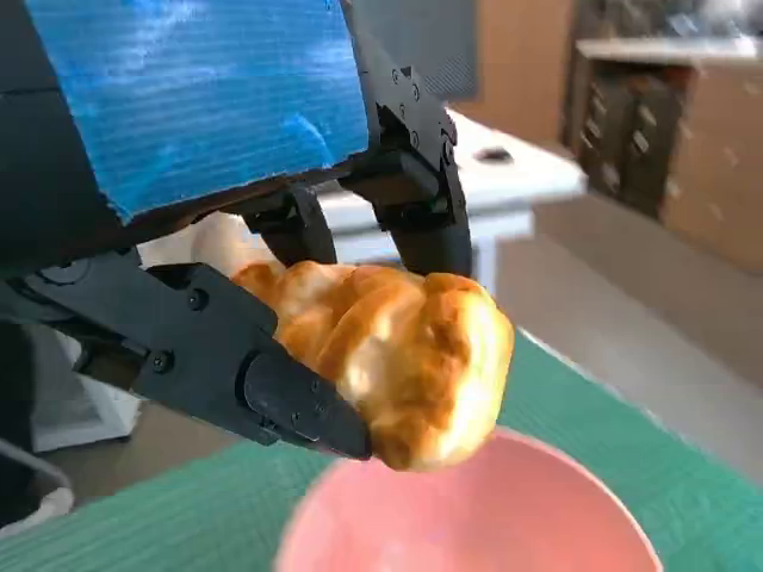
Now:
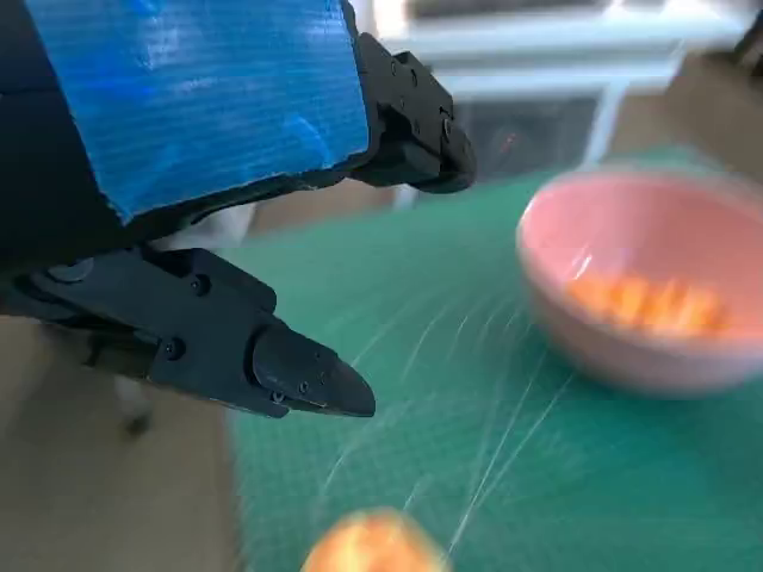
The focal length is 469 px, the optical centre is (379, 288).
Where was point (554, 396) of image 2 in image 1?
out of view
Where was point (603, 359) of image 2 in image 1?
out of view
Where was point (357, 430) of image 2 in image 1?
out of view
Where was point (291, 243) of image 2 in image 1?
[65, 542]
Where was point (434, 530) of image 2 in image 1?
out of view
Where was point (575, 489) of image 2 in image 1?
out of view
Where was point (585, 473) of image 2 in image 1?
out of view
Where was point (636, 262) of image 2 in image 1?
[471, 552]
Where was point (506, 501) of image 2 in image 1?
out of view
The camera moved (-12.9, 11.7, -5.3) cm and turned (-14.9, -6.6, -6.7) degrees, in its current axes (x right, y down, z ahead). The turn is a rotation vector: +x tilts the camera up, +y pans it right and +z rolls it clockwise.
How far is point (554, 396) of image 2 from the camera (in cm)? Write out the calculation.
Same point in image 1: out of view, so can't triangulate
Estimated depth ≈ 33.9 cm
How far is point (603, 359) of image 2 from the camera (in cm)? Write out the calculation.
Same point in image 1: out of view, so can't triangulate
Estimated depth ≈ 28.5 cm
